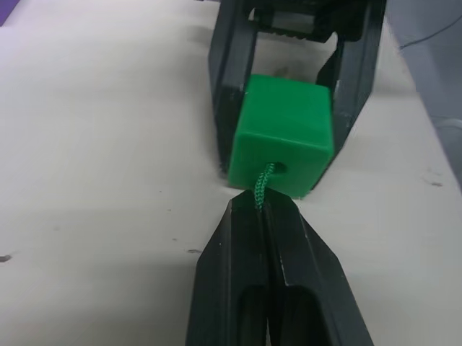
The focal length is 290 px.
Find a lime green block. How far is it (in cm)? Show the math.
Location: (284, 126)
Endpoints: (237, 128), (332, 146)
Size in the image = sqrt((332 - 237)^2 + (146 - 128)^2) = 97 px
Real size: about 3.0 cm
Depth = focal length * real size / size in the image = 290 * 3.0 / 97 = 9.0 cm
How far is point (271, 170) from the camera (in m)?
0.099
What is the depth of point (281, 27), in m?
0.118
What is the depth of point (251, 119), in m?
0.093
